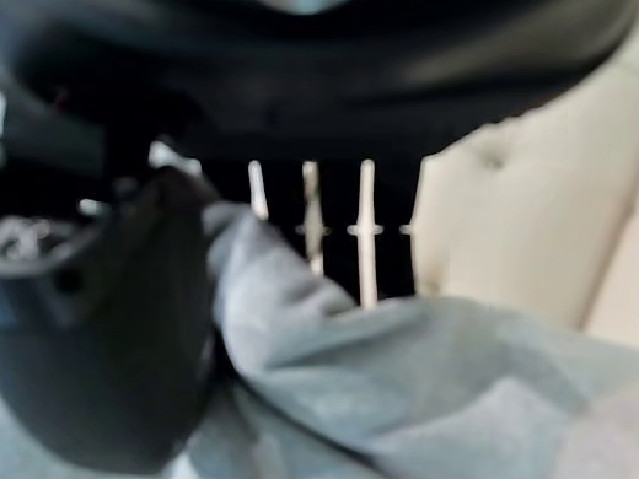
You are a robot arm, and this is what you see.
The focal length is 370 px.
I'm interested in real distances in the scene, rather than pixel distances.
Between point (x=439, y=305) and point (x=139, y=435), the distance is 69 mm.
In this image, the depth of point (x=221, y=145) is roughly 74 mm.
A string stretched from point (x=221, y=145) to point (x=353, y=252) would measure 58 mm.
